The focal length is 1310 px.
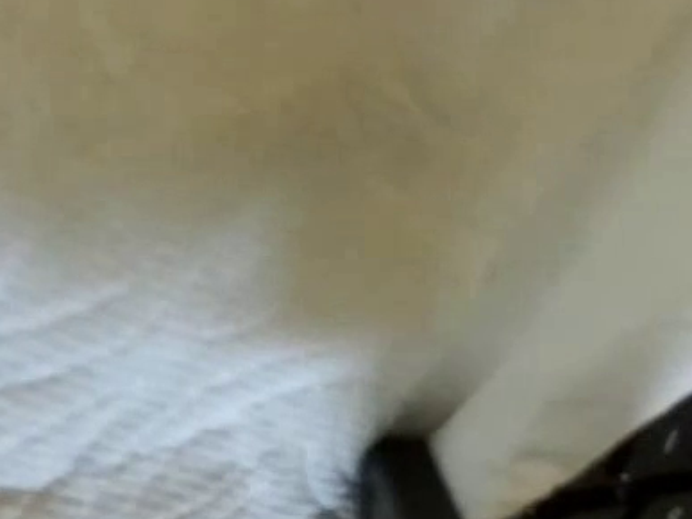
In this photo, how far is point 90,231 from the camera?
14.5 cm

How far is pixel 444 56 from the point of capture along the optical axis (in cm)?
15.5

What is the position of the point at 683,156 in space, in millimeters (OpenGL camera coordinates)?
(41, 12, -167)

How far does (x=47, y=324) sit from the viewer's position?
0.485 ft

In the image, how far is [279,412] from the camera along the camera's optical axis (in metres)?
0.167

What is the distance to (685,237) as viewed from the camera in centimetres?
16.6

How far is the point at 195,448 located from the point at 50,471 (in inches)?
0.75

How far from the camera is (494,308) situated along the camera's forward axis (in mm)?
167

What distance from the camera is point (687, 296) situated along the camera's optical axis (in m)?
0.166

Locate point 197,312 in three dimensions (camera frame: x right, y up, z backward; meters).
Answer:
(-0.018, -0.006, -0.156)

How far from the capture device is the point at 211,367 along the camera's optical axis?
160 mm

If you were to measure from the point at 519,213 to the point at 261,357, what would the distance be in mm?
36

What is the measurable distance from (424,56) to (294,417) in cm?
4.8

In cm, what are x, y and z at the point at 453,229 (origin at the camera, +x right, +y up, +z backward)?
(1.3, 0.3, -16.3)

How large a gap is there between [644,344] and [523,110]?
0.032 meters

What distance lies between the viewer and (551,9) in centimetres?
15.7
